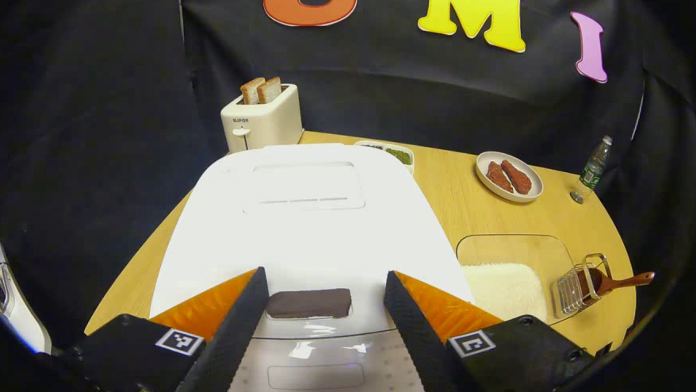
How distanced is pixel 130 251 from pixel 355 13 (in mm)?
1108

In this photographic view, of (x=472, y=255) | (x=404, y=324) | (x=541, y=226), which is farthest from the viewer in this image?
(x=541, y=226)

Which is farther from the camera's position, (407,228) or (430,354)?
(407,228)

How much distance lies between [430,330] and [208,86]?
0.857m

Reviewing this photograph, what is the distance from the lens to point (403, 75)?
0.613 meters

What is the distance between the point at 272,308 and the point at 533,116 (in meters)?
0.905

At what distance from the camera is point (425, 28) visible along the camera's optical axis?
508mm

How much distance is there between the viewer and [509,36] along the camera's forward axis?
18.54 inches

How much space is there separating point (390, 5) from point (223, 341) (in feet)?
2.469

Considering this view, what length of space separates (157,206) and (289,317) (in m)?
0.814

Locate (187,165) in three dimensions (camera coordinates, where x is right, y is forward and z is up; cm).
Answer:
(-55.2, 74.2, 10.9)

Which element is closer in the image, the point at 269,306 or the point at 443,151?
the point at 269,306

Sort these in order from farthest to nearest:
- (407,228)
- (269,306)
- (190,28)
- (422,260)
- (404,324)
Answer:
(190,28) → (407,228) → (422,260) → (269,306) → (404,324)

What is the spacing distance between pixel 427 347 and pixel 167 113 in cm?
85.1

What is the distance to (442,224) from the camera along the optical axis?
0.426 m

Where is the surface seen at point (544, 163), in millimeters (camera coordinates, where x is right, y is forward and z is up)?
(751, 741, 117)

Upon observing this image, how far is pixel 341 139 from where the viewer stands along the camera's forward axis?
652 millimetres

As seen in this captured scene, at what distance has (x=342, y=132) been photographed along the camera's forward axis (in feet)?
2.443

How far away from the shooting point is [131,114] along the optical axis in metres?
0.486

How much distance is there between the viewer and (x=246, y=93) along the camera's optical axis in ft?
1.512

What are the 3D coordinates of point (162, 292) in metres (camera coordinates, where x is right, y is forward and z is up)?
(-0.135, 0.139, -0.086)

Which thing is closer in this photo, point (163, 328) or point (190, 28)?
point (163, 328)

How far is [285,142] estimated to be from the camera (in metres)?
0.529
